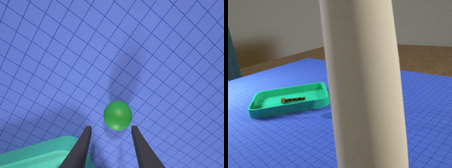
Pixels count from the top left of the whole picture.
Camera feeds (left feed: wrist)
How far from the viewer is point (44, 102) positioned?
18.4cm

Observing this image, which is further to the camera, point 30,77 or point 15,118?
point 15,118

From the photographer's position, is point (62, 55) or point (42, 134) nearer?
point (62, 55)

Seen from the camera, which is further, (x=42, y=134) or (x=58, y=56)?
(x=42, y=134)

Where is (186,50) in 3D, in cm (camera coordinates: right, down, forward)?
(9.8, -4.4, 16.3)

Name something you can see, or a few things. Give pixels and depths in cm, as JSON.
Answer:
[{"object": "ball", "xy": [117, 115], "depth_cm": 15.2}]

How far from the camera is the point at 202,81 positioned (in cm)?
17.9

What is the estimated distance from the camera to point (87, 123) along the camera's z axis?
19.9 cm

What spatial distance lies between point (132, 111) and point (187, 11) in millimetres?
148

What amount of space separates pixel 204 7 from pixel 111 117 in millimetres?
171

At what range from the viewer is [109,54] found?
0.533 ft

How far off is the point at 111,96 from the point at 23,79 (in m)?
0.125

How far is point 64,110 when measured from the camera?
189mm

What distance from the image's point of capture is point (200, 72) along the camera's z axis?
0.571 ft

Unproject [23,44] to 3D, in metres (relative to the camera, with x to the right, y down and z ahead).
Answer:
(-0.111, -0.049, 0.156)

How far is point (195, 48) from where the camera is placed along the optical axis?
16.3 centimetres

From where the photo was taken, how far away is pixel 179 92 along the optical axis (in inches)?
7.23

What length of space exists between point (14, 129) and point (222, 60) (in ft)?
1.070
